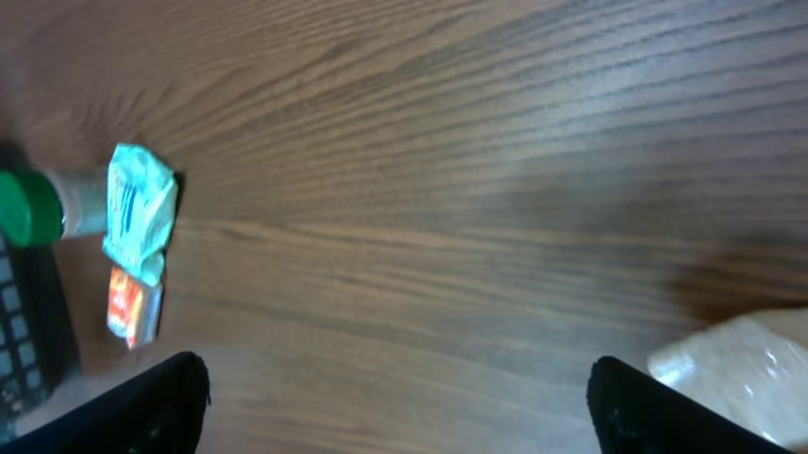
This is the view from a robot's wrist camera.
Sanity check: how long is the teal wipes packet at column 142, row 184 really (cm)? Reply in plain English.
Somewhere around 12.3 cm.
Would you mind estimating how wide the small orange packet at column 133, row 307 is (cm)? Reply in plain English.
My estimate is 5.1 cm.
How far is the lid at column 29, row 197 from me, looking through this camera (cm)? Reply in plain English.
It's 33.8 cm away.
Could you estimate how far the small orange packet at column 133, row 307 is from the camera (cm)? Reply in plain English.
Approximately 40.2 cm.
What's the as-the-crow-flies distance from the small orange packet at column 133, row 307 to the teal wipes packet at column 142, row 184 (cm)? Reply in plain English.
About 13.2 cm, straight-line.
